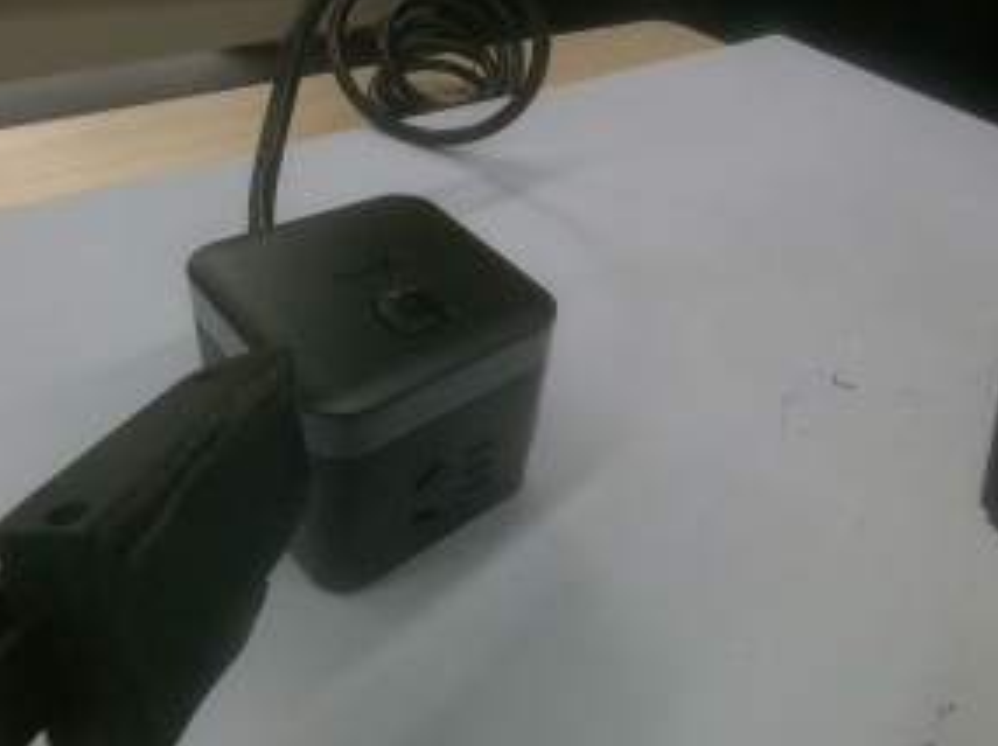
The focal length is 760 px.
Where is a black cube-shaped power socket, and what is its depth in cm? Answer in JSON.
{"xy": [407, 316], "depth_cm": 15.0}
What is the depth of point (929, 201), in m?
0.376
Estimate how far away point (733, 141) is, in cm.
39.0
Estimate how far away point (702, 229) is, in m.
0.315
